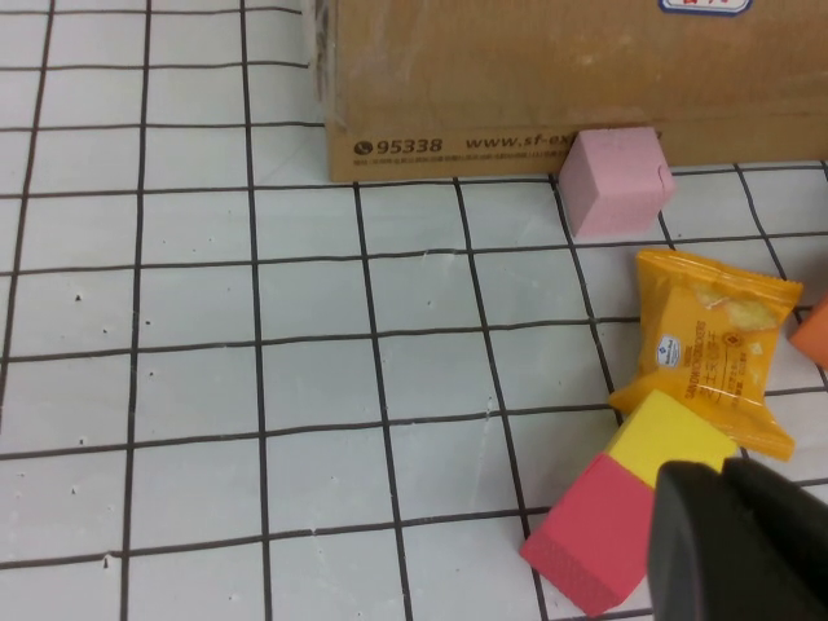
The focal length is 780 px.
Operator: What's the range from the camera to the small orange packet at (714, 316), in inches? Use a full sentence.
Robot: Relative to the camera, the small orange packet at (714, 316) sits at a depth of 13.1 inches.
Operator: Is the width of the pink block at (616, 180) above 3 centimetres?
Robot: Yes.
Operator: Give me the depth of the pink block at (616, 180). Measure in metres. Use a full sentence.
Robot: The depth of the pink block at (616, 180) is 0.357 metres.
